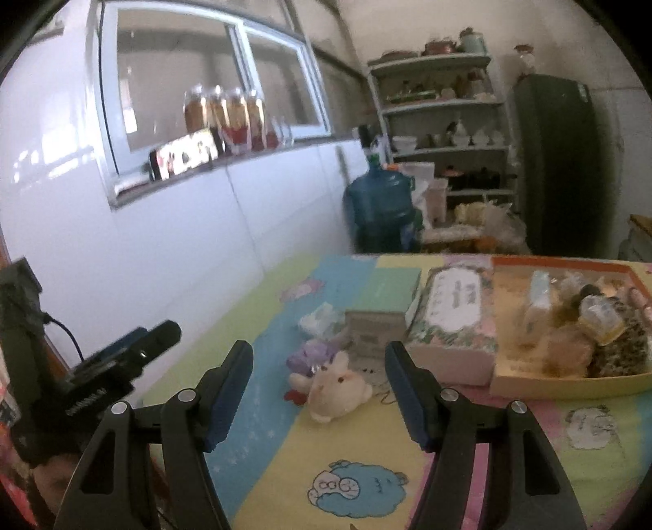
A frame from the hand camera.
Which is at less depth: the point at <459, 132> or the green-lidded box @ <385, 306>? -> Between the point at <459, 132> and the green-lidded box @ <385, 306>, the one that comes first in depth is the green-lidded box @ <385, 306>.
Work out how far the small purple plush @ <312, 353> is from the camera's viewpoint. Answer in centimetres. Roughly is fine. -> The camera is separated from the small purple plush @ <312, 353> by 25 cm.
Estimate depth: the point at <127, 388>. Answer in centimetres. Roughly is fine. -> Relative to the camera, the point at <127, 388> sits at a depth of 10 cm.
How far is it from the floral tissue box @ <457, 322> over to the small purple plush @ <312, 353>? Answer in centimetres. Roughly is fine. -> The real-world distance between the floral tissue box @ <457, 322> and the small purple plush @ <312, 353> is approximately 14 cm.
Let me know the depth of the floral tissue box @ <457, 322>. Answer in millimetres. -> The floral tissue box @ <457, 322> sits 196 mm from the camera.
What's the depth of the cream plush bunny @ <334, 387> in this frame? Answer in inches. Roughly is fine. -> From where the picture was taken, the cream plush bunny @ <334, 387> is about 8 in away.
